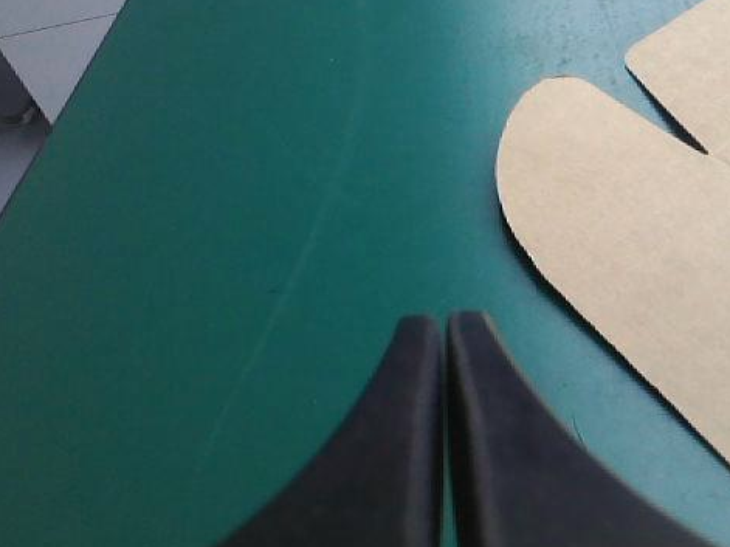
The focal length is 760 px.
How far is it from the fingertips to the box located at [671, 239]?
[A] 0.105 metres [B] 0.227 metres
B

